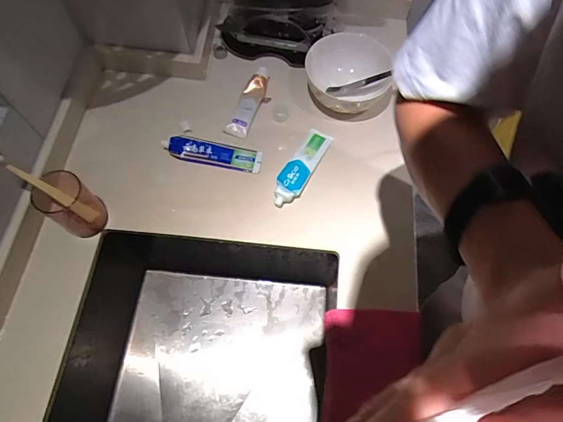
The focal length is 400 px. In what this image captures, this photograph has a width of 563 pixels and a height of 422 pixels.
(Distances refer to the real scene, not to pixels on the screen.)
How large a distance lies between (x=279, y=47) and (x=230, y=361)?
0.614 meters

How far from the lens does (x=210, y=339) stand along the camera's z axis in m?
0.785

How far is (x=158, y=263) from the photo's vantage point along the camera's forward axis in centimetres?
83.2

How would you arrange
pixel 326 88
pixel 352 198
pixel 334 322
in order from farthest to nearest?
1. pixel 326 88
2. pixel 352 198
3. pixel 334 322

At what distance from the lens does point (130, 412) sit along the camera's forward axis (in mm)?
741

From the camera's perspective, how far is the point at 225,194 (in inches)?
26.28

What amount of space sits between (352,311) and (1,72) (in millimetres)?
592

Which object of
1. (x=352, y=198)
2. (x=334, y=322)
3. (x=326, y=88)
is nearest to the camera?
(x=334, y=322)

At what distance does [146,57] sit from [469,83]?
644mm

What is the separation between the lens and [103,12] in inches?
30.32

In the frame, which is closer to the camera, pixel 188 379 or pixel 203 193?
pixel 203 193

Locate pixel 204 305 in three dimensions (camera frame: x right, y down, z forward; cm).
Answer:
(-15.5, 19.1, 81.4)

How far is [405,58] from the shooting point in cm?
32.7

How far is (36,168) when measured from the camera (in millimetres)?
657

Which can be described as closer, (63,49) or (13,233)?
(13,233)

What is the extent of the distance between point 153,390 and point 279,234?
40.2 cm

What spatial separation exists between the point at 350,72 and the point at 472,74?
0.461 meters

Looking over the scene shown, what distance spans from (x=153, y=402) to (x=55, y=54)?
2.185ft

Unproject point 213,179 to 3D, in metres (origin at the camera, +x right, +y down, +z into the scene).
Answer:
(-0.115, -0.053, 0.680)

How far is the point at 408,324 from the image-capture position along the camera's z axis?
0.559 m

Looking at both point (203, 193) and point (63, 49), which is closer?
point (203, 193)

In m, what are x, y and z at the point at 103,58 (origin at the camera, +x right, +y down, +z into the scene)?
(-0.340, -0.293, 0.777)

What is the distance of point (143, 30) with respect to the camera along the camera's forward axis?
823 mm
